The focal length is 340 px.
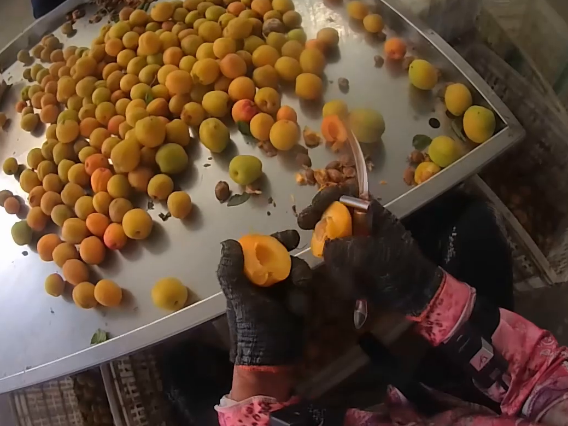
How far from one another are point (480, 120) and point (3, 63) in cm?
126.8

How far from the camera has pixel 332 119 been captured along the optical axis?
470mm

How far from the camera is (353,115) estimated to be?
454 millimetres

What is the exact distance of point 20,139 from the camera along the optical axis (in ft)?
1.95

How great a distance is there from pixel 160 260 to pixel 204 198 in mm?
117

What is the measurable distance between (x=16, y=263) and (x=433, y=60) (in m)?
0.85

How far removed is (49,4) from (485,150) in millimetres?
1163

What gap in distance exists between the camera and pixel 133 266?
18.75 inches

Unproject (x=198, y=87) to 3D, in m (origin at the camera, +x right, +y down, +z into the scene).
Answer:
(-0.137, -0.210, 0.518)

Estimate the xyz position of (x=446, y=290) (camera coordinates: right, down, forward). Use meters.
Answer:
(0.155, 0.072, 0.284)

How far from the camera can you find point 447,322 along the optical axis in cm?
28.4

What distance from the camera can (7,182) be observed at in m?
0.58

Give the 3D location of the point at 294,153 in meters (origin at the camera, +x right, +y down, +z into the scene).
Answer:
(0.016, -0.087, 0.490)

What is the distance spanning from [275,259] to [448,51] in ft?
1.41

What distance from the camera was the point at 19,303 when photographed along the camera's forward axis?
0.45 meters

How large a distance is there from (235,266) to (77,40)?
31.85 inches

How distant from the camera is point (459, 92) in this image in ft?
1.47

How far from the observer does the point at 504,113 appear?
1.341ft
